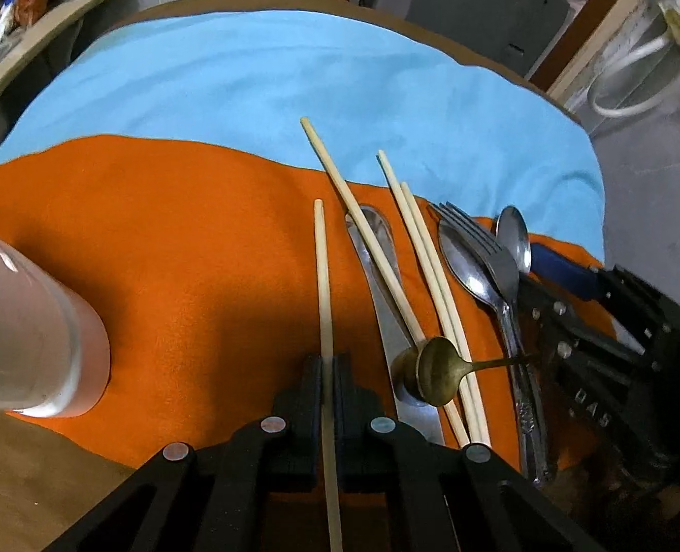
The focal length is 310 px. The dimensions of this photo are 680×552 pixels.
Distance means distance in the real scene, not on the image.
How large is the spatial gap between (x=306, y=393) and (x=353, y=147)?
128mm

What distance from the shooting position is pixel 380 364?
127 mm

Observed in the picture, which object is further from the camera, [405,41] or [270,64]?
[405,41]

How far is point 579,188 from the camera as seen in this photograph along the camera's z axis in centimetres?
20.6

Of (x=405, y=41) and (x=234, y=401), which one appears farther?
(x=405, y=41)

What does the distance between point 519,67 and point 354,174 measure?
3.589 ft

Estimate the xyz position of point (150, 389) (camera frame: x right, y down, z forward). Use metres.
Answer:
(-0.074, 0.045, 0.100)

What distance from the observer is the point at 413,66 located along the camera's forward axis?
0.184 meters

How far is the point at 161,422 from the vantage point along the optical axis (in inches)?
3.80

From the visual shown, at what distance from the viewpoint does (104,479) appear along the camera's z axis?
0.078 metres

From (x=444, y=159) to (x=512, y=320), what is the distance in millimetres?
102

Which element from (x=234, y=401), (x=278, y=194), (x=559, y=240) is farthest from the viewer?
(x=559, y=240)

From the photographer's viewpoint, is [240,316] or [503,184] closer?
[240,316]

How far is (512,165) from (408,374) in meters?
0.165

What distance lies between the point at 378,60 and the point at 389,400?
8.18 inches

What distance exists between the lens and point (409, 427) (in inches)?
2.94

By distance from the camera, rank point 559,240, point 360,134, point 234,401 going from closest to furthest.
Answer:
1. point 234,401
2. point 360,134
3. point 559,240

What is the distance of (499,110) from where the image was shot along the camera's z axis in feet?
0.638

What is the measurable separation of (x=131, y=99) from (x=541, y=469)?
0.313 m

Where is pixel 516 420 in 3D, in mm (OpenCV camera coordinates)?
(93, 74, 131)

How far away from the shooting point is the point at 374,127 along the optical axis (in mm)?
168

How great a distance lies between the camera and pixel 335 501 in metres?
0.097

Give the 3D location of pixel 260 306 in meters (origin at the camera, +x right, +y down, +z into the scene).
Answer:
(-0.032, 0.012, 0.122)
